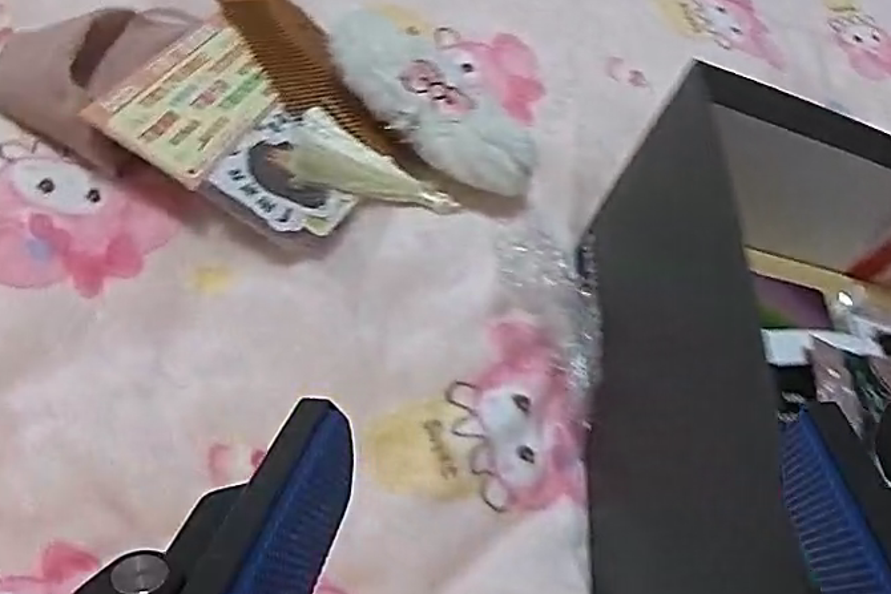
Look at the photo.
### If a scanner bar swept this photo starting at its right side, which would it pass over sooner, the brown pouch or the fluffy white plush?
the fluffy white plush

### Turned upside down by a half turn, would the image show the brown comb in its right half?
yes

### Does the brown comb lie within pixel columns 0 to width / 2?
yes

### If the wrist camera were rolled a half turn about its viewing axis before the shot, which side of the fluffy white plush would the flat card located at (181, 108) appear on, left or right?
right

